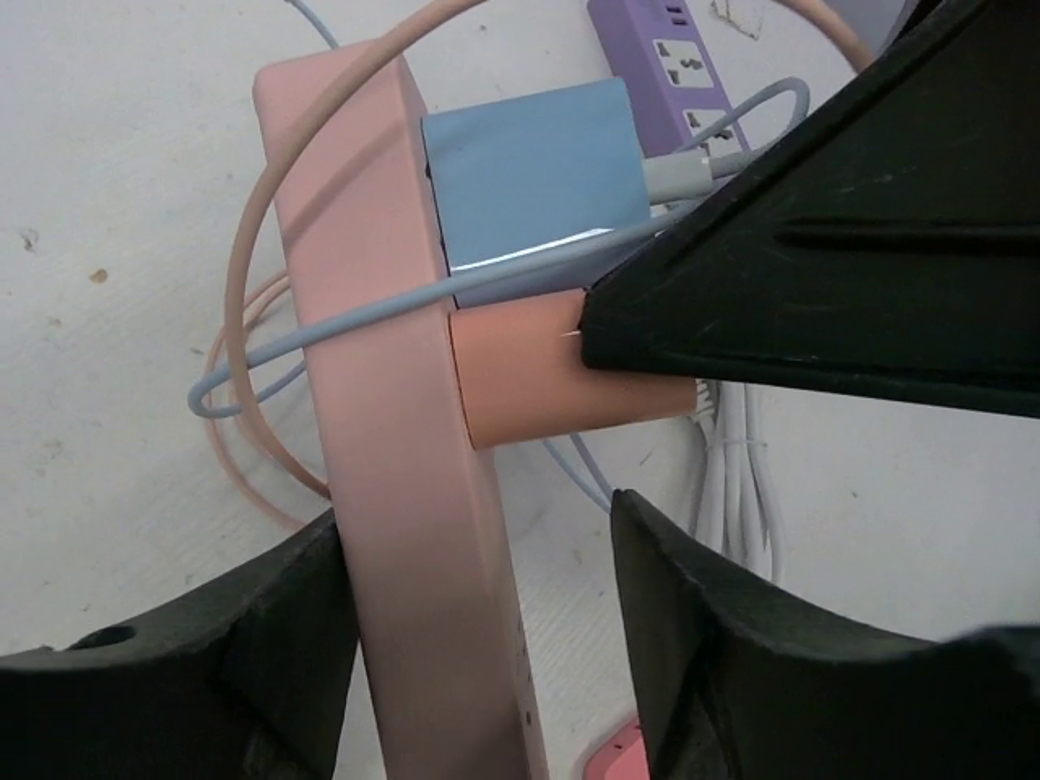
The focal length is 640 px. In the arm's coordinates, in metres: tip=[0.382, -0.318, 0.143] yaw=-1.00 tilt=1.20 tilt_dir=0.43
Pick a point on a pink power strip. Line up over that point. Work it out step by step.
Pink power strip: pixel (366, 293)
Where the gripper would land: (400, 549)
Offset right in the image ≈ -0.037 m
Offset up in the image ≈ 0.027 m
Image right, in the arm's axes = (cos(yaw), sin(yaw)) = (cos(-1.00), sin(-1.00)) = (0.540, -0.841)
Image up, in the arm's axes = (-sin(yaw), cos(yaw)) = (0.841, 0.540)
Move = offset right × image right + offset up × image up = -0.037 × (0.540, -0.841) + 0.027 × (0.841, 0.540) = (0.003, 0.046) m
New position = tip + move = (0.382, -0.318) + (0.003, 0.046) = (0.385, -0.272) m
Distance to move = √(0.003² + 0.046²) = 0.046 m
Lined up before moving (within 0.02 m)? 0.046 ≥ 0.02, so no
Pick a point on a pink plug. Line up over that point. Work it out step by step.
Pink plug: pixel (520, 382)
Where the gripper would land: (400, 549)
Offset right in the image ≈ -0.009 m, after correcting for the viewing angle (in raw pixels, the point is right of the landing spot)
Offset up in the image ≈ 0.013 m
Image right, in the arm's axes = (cos(yaw), sin(yaw)) = (cos(-1.00), sin(-1.00)) = (0.540, -0.841)
Image up, in the arm's axes = (-sin(yaw), cos(yaw)) = (0.841, 0.540)
Move = offset right × image right + offset up × image up = -0.009 × (0.540, -0.841) + 0.013 × (0.841, 0.540) = (0.006, 0.015) m
New position = tip + move = (0.382, -0.318) + (0.006, 0.015) = (0.388, -0.303) m
Distance to move = √(0.006² + 0.015²) = 0.016 m
Lined up before moving (within 0.02 m)? 0.016 < 0.02, so yes
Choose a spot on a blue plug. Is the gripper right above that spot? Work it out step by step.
Blue plug: pixel (528, 171)
Where the gripper would land: (400, 549)
Offset right in the image ≈ -0.010 m, after correcting for the viewing angle (in raw pixels, the point is right of the landing spot)
Offset up in the image ≈ 0.055 m
Image right, in the arm's axes = (cos(yaw), sin(yaw)) = (cos(-1.00), sin(-1.00)) = (0.540, -0.841)
Image up, in the arm's axes = (-sin(yaw), cos(yaw)) = (0.841, 0.540)
Move = offset right × image right + offset up × image up = -0.010 × (0.540, -0.841) + 0.055 × (0.841, 0.540) = (0.041, 0.038) m
New position = tip + move = (0.382, -0.318) + (0.041, 0.038) = (0.423, -0.280) m
Distance to move = √(0.041² + 0.038²) = 0.056 m
Lined up (within 0.02 m)? 0.056 ≥ 0.02, so no
